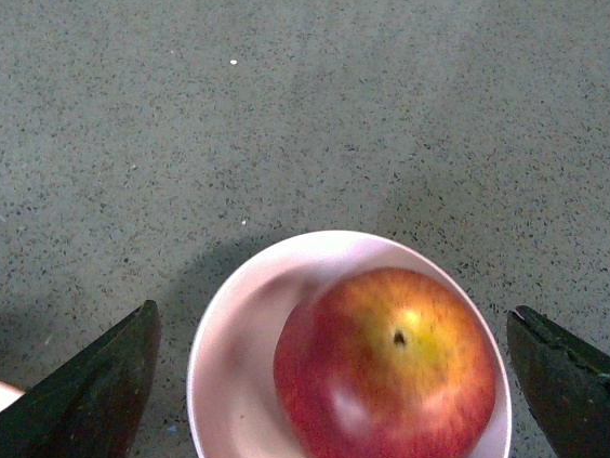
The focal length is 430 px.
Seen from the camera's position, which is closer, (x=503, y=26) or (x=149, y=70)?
(x=149, y=70)

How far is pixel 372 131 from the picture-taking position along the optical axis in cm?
27.9

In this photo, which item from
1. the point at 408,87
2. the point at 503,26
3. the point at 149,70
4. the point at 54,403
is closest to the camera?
the point at 54,403

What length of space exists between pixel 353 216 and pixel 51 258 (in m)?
0.158

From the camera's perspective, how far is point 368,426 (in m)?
0.123

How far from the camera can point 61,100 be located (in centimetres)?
26.1

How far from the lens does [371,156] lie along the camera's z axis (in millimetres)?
268

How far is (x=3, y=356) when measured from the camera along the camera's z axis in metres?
0.183

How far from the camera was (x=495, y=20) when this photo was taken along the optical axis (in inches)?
14.30

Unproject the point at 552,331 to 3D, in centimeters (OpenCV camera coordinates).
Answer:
(5.1, 2.1, 9.0)

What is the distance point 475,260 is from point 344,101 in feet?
0.437

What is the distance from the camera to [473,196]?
0.262 meters

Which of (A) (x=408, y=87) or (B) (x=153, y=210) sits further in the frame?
(A) (x=408, y=87)

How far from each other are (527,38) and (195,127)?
0.280m

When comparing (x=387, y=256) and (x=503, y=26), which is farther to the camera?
(x=503, y=26)

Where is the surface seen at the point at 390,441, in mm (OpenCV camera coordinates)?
(24, 60, 122)

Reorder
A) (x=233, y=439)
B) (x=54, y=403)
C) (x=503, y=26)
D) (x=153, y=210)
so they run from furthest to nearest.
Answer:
(x=503, y=26) → (x=153, y=210) → (x=233, y=439) → (x=54, y=403)

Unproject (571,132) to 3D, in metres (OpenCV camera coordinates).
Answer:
(0.184, -0.066, 0.302)

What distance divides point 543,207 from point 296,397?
20.5 centimetres

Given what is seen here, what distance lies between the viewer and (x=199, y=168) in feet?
0.809

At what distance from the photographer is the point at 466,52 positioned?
335 millimetres

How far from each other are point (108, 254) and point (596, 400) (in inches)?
7.98

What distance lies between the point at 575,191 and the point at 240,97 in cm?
22.1
